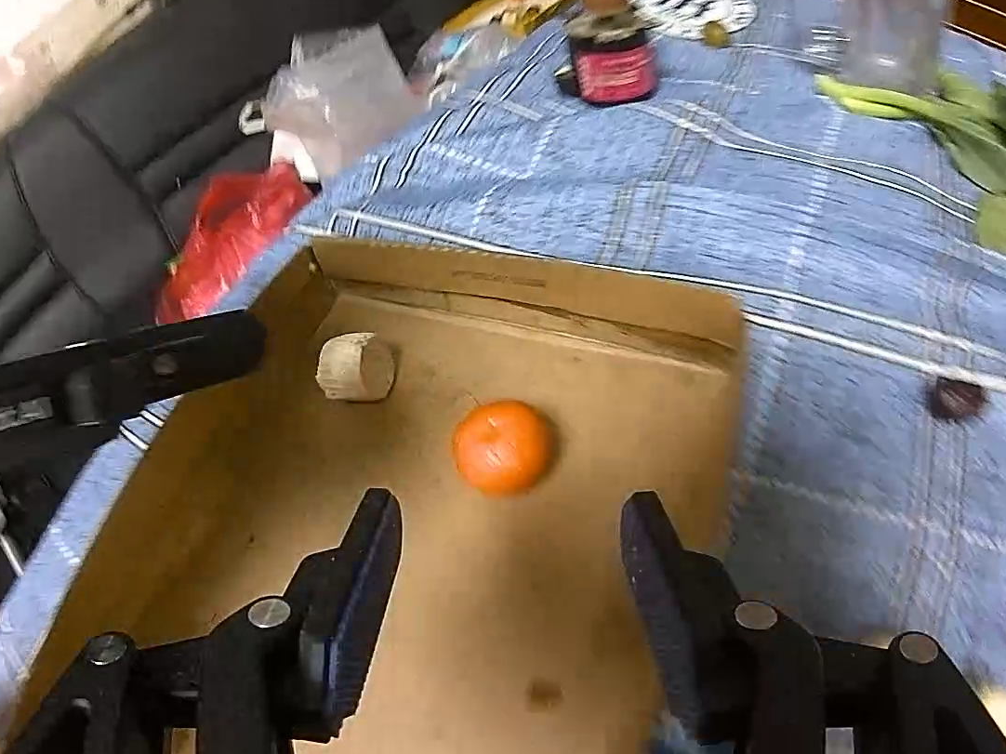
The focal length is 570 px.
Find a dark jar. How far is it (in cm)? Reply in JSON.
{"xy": [608, 61], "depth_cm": 32.5}
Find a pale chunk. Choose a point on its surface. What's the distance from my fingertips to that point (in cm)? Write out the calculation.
Where the fingertips would meet: at (511, 512), depth ≈ 12.9 cm
Pale chunk: at (357, 366), depth ≈ 22.0 cm
Ahead = object depth - fingertip depth = 22.0 - 12.9 = 9.1 cm
Right of the fingertips ≈ -6.0 cm
Down from the fingertips ≈ -3.2 cm
Distance = √(ahead² + right² + down²) = √(9.1² + (-6.0)² + (-3.2)²) = 11.4 cm
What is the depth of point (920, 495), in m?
0.162
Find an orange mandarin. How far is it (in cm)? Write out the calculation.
Location: (501, 447)
Opposite edges: (451, 448), (557, 448)
Span in pixels = 557 - 451 = 106 px
True span ≈ 3.6 cm
Depth = focal length × true span / span in pixels = 570 × 3.6 / 106 = 19.4 cm
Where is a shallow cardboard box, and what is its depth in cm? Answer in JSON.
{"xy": [423, 596], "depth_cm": 18.2}
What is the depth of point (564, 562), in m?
0.181
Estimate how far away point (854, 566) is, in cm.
15.6
